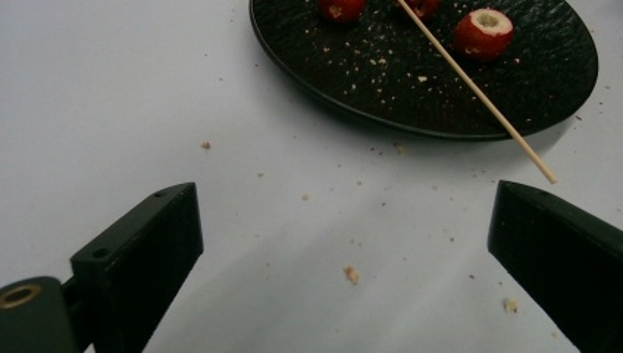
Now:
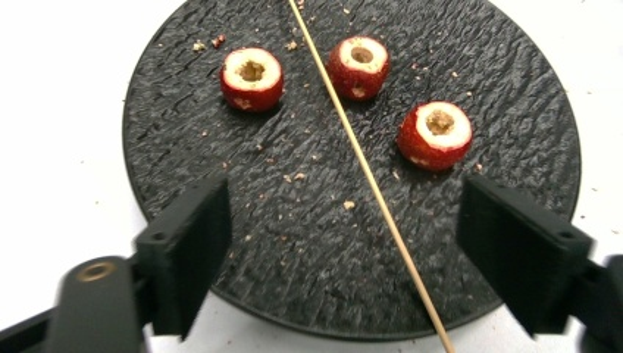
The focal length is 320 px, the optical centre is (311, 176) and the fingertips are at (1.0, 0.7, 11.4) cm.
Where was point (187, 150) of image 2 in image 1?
[297, 37]
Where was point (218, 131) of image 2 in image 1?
[317, 31]
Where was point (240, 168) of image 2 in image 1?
[336, 53]
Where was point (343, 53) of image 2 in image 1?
out of view
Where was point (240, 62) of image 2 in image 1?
out of view
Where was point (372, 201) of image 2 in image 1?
[440, 77]
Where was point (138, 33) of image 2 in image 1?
out of view
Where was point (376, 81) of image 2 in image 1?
[434, 2]
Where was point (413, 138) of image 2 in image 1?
[469, 30]
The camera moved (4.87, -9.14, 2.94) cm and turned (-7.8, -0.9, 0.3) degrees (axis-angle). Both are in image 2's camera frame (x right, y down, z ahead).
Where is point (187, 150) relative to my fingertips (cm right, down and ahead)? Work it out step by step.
In image 1: (297, 37)
Lens distortion: small
Corrected for the turn = (297, 37) rotated by (7.8, 0.9, -0.3) degrees = (300, -18)
Disparity in y = -18 - 150 = -168 px
Pixels from centre = -18 - 176 = -194 px
Depth = (focal length × move down - pixels from centre × move ahead) / disparity = (320 × (-9.14) - (-194) × 2.94) / (-168) = (-2924.8 - (-570.36)) / (-168) = -2354.44 / (-168) = 14.0 cm
Right of the camera = (x - centre x) × depth / focal length = (187 - 311) × 14.0 / 320 = -5.4 cm
Down from the camera = (y - centre y) × depth / focal length = (150 - 176) × 14.0 / 320 = -1.1 cm
From the fingertips = (right, down, depth) - fingertips = (-5.4, -1.1, 14.0) - (1.0, 0.7, 11.4) = (-6.4, -1.8, 2.6) cm
Between the fingers? no
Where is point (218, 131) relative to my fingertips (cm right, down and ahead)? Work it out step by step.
In image 1: (317, 31)
Lens distortion: small
Corrected for the turn = (317, 31) rotated by (7.8, 0.9, -0.3) degrees = (322, -25)
Disparity in y = -25 - 131 = -156 px
Pixels from centre = -25 - 176 = -201 px
Depth = (focal length × move down - pixels from centre × move ahead) / disparity = (320 × (-9.14) - (-201) × 2.94) / (-156) = (-2924.8 - (-590.94)) / (-156) = -2333.86 / (-156) = 15.0 cm
Right of the camera = (x - centre x) × depth / focal length = (218 - 311) × 15.0 / 320 = -4.4 cm
Down from the camera = (y - centre y) × depth / focal length = (131 - 176) × 15.0 / 320 = -2.1 cm
From the fingertips = (right, down, depth) - fingertips = (-4.4, -2.1, 15.0) - (1.0, 0.7, 11.4) = (-5.4, -2.8, 3.6) cm
Between the fingers? no
